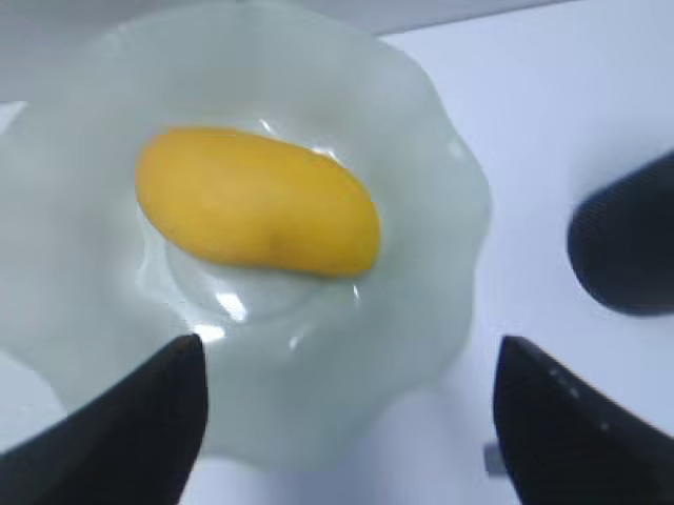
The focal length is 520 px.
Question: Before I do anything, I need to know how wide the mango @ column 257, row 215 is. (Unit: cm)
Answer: 5.9 cm.

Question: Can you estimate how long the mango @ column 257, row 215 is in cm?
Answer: 10.7 cm.

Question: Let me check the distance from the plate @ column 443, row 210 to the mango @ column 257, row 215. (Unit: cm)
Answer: 8.6 cm.

